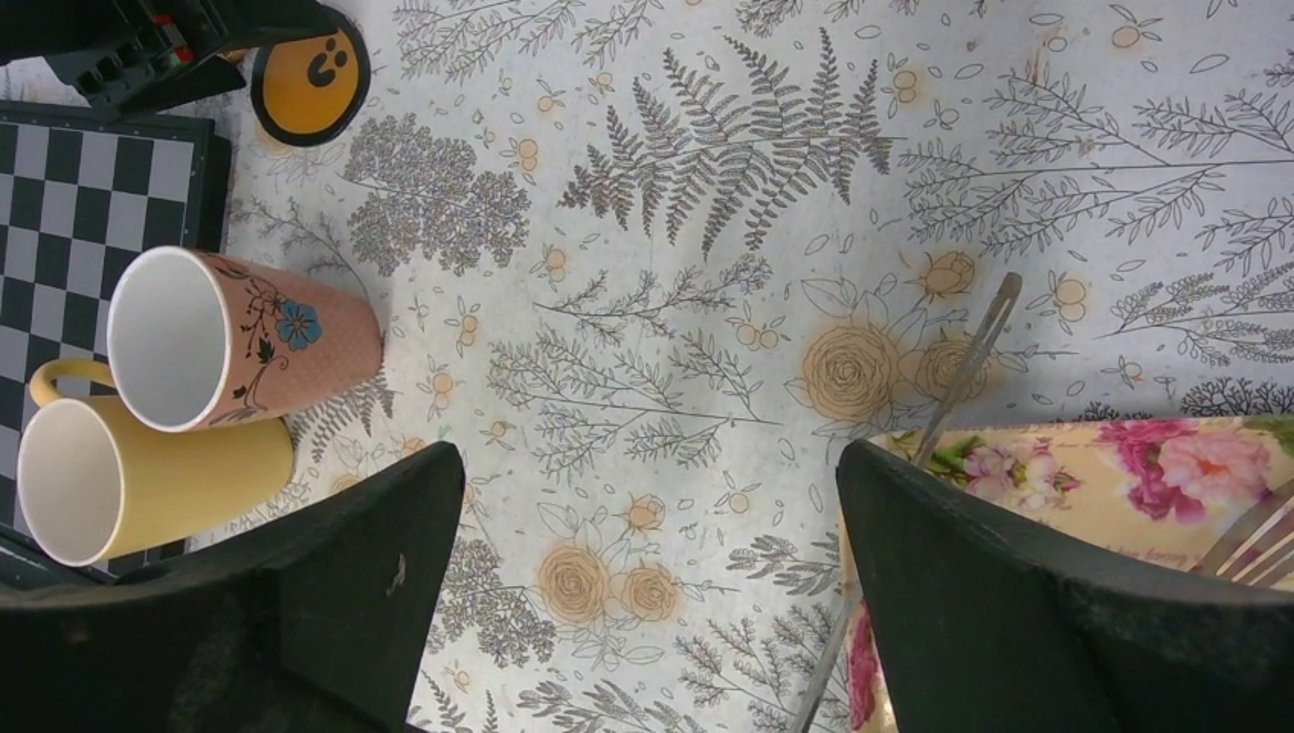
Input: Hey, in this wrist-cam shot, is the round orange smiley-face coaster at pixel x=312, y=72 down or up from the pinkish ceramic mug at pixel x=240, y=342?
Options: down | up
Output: up
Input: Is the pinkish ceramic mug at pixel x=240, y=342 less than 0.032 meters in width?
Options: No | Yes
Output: No
